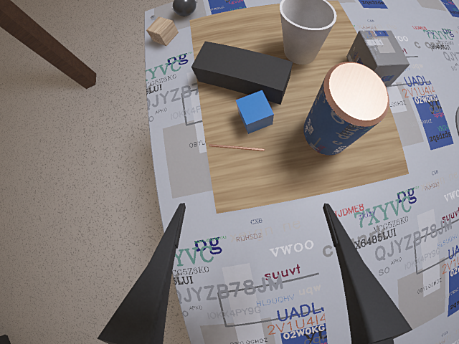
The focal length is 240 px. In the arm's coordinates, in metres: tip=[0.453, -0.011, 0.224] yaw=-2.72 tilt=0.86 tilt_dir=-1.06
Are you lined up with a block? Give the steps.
Block: pixel (242, 70)
Where the gripper would land if lowered straight down: (258, 207)
Gap right in the image ≈ -0.016 m
Gap up in the image ≈ 0.170 m
Image right, in the arm's axes = (cos(yaw), sin(yaw)) = (cos(-2.72), sin(-2.72)) = (-0.912, -0.409)
Image up, in the arm's axes = (-sin(yaw), cos(yaw)) = (0.409, -0.912)
Move = gap right × image right + gap up × image up = -0.016 × (-0.912, -0.409) + 0.170 × (0.409, -0.912) = (0.084, -0.148) m
Target = tip + move = (0.453, -0.011) + (0.084, -0.148) = (0.537, -0.159) m
Distance to move = √(0.084² + (-0.148)²) = 0.170 m
Lined up (within 0.02 m)? 0.170 ≥ 0.02, so no
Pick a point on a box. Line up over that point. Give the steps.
Box: pixel (379, 54)
Where the gripper would land if lowered straight down: (258, 207)
Gap right in the image ≈ 0.165 m
Gap up in the image ≈ 0.186 m
Image right, in the arm's axes = (cos(yaw), sin(yaw)) = (cos(-2.72), sin(-2.72)) = (-0.912, -0.409)
Image up, in the arm's axes = (-sin(yaw), cos(yaw)) = (0.409, -0.912)
Move = gap right × image right + gap up × image up = 0.165 × (-0.912, -0.409) + 0.186 × (0.409, -0.912) = (-0.074, -0.237) m
Target = tip + move = (0.453, -0.011) + (-0.074, -0.237) = (0.379, -0.248) m
Distance to move = √((-0.074)² + (-0.237)²) = 0.248 m
Lined up to begin with (within 0.02 m)? 0.248 ≥ 0.02, so no
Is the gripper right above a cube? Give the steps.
Cube: pixel (255, 112)
Where the gripper would land if lowered straight down: (258, 207)
Gap right in the image ≈ -0.002 m
Gap up in the image ≈ 0.113 m
Image right, in the arm's axes = (cos(yaw), sin(yaw)) = (cos(-2.72), sin(-2.72)) = (-0.912, -0.409)
Image up, in the arm's axes = (-sin(yaw), cos(yaw)) = (0.409, -0.912)
Move = gap right × image right + gap up × image up = -0.002 × (-0.912, -0.409) + 0.113 × (0.409, -0.912) = (0.048, -0.102) m
Target = tip + move = (0.453, -0.011) + (0.048, -0.102) = (0.501, -0.113) m
Distance to move = √(0.048² + (-0.102)²) = 0.113 m
Lined up (within 0.02 m)? 0.113 ≥ 0.02, so no
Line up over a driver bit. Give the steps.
Driver bit: pixel (237, 147)
Where the gripper would land if lowered straight down: (258, 207)
Gap right in the image ≈ -0.027 m
Gap up in the image ≈ 0.078 m
Image right, in the arm's axes = (cos(yaw), sin(yaw)) = (cos(-2.72), sin(-2.72)) = (-0.912, -0.409)
Image up, in the arm's axes = (-sin(yaw), cos(yaw)) = (0.409, -0.912)
Move = gap right × image right + gap up × image up = -0.027 × (-0.912, -0.409) + 0.078 × (0.409, -0.912) = (0.057, -0.060) m
Target = tip + move = (0.453, -0.011) + (0.057, -0.060) = (0.510, -0.071) m
Distance to move = √(0.057² + (-0.060)²) = 0.083 m
Lined up to begin with (within 0.02 m)? 0.083 ≥ 0.02, so no
